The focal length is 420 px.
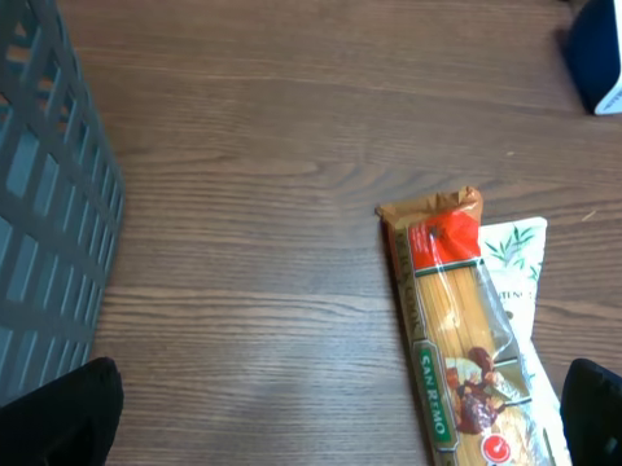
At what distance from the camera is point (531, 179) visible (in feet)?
1.358

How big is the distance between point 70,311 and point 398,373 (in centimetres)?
24.1

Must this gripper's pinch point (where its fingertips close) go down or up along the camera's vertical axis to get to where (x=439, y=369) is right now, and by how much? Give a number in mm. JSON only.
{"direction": "down", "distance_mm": 69}

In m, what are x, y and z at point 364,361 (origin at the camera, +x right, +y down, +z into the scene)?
(0.044, 0.105, 0.341)

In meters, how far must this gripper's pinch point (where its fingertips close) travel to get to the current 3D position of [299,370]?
0.251

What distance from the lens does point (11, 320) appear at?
193 mm

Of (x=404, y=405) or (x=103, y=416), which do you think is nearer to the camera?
(x=103, y=416)

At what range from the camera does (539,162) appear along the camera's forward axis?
1.384 feet

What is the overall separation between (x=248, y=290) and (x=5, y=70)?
0.226 m

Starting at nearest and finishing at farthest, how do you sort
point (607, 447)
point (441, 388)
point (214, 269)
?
1. point (607, 447)
2. point (441, 388)
3. point (214, 269)

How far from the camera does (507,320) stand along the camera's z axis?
12.28 inches

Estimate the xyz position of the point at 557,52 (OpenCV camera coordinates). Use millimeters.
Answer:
(289, -212, 473)

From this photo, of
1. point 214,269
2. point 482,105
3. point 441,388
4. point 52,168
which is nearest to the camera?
point 52,168

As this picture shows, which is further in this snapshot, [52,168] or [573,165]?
[573,165]

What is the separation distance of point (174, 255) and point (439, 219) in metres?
0.217

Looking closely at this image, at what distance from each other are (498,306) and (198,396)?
237 mm

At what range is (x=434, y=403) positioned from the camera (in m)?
0.310

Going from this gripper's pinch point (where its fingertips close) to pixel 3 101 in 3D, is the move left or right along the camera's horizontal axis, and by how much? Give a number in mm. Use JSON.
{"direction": "left", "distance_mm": 122}

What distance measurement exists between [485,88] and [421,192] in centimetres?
15.2

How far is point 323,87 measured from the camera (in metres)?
0.421

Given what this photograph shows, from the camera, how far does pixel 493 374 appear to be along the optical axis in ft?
0.984

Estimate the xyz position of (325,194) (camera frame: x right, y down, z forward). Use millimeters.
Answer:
(14, -35, 384)

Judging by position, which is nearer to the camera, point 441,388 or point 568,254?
point 441,388

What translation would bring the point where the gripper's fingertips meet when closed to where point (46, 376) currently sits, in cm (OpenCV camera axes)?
(-15.1, 4.5, 14.4)

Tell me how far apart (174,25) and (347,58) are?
0.579ft

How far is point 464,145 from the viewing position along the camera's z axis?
16.45 inches

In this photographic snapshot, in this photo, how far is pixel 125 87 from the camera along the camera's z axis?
0.397 metres
